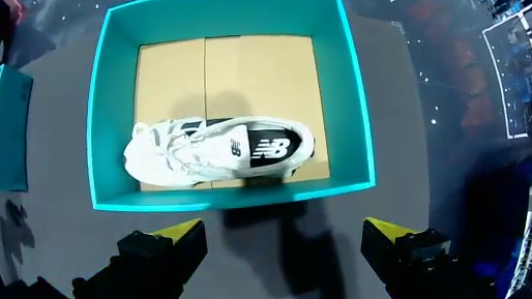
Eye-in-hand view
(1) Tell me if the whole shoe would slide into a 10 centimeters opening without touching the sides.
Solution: yes
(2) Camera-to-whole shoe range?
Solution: 26.7 centimeters
